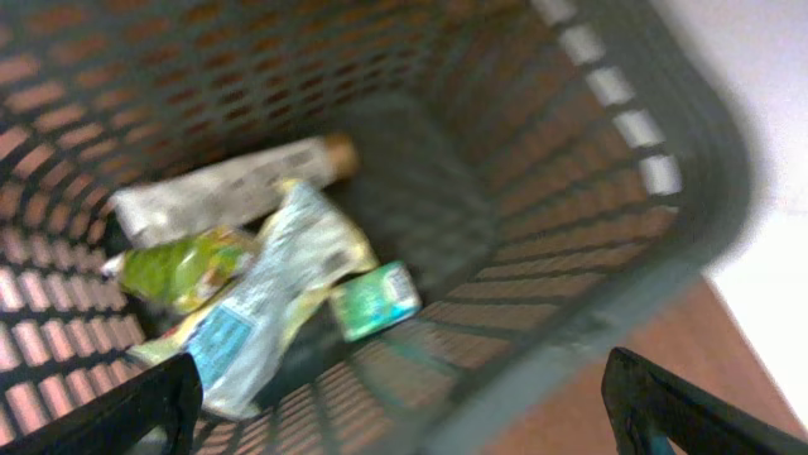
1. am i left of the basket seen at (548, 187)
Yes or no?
yes
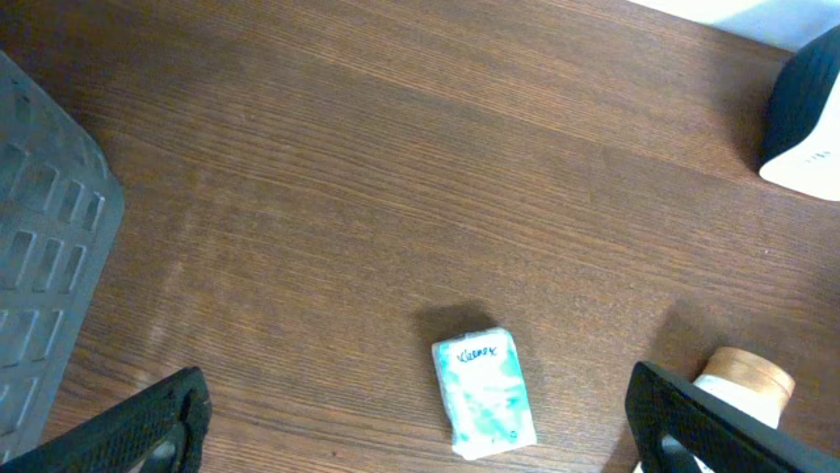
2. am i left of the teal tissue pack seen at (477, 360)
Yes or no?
yes
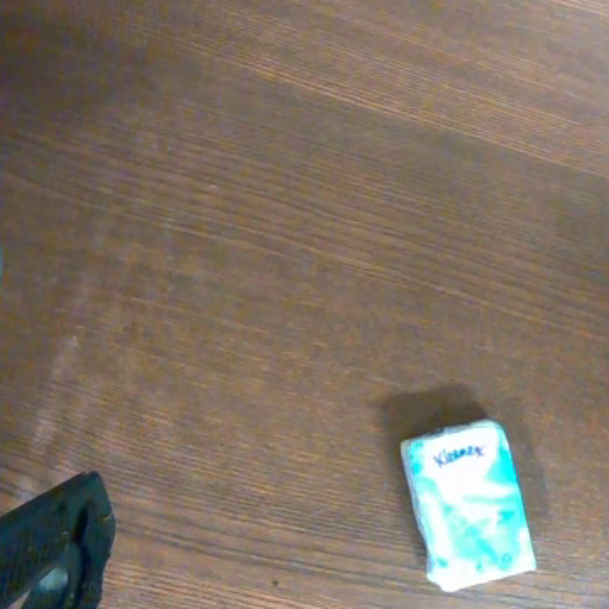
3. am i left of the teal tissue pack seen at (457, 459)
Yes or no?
yes
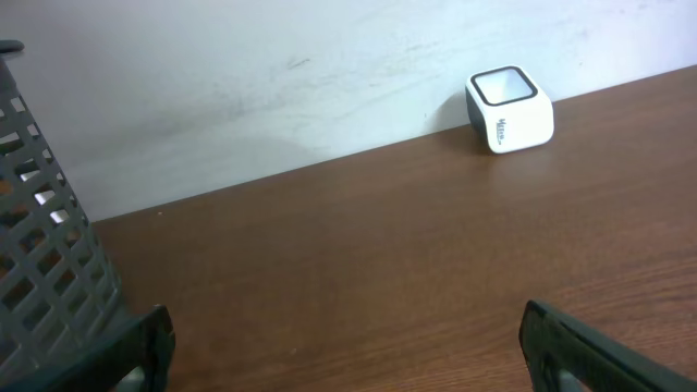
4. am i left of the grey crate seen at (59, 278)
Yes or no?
no
